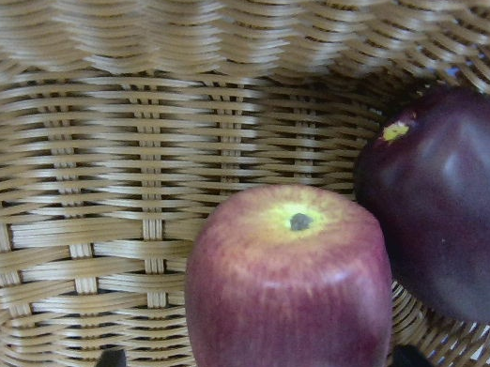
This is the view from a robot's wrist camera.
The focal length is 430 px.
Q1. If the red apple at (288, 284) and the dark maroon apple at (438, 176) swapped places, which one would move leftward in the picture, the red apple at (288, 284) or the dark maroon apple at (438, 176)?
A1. the dark maroon apple

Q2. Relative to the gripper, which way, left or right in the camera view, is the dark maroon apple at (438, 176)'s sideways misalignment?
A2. right

